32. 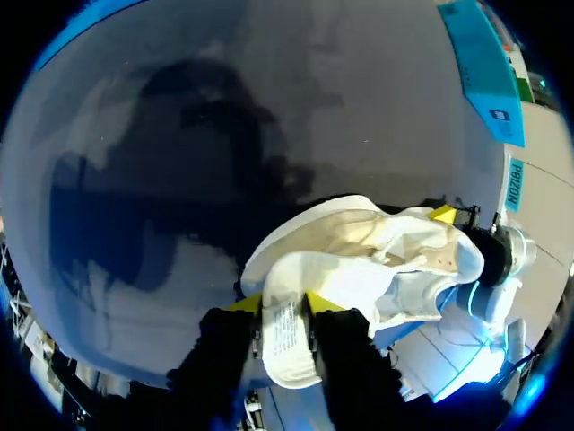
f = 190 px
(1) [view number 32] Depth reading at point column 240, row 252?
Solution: 16.9 cm
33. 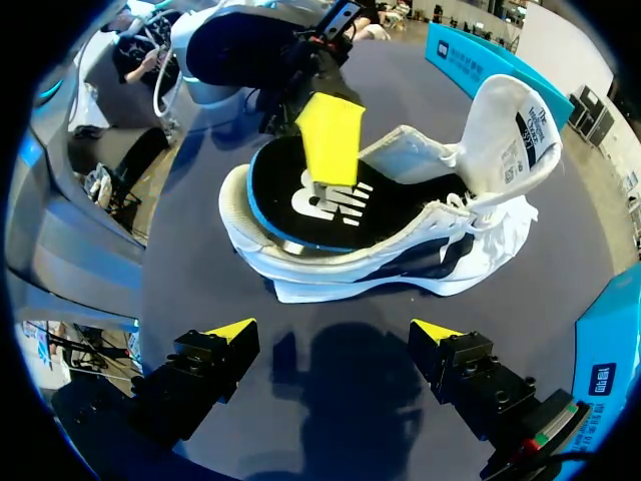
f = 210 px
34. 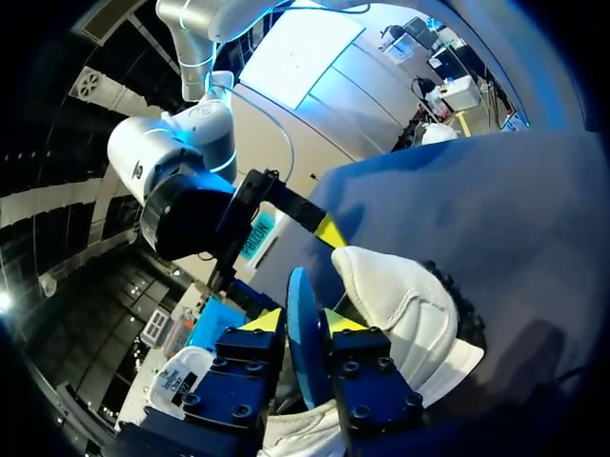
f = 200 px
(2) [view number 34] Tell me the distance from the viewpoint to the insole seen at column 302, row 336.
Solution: 8.7 cm
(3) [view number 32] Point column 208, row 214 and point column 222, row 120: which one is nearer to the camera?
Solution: point column 222, row 120
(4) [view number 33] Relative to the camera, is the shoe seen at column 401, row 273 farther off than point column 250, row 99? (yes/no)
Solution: no
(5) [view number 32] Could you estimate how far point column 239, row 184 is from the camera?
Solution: 14.8 cm
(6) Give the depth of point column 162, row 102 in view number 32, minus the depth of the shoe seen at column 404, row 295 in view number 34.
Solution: 2.6 cm
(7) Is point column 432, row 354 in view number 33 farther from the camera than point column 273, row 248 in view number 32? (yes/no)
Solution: no
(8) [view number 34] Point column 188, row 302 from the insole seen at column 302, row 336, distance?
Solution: 672.4 cm
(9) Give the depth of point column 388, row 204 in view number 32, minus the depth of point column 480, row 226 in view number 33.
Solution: 8.6 cm
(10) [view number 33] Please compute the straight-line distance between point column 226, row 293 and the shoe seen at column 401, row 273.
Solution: 17.5 cm
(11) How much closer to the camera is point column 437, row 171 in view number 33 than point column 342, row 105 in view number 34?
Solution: 169.8 cm
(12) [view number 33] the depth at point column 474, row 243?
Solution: 14.1 cm
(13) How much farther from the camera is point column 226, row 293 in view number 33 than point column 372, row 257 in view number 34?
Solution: 11.0 cm
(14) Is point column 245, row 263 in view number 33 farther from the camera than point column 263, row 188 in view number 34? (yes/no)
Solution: yes
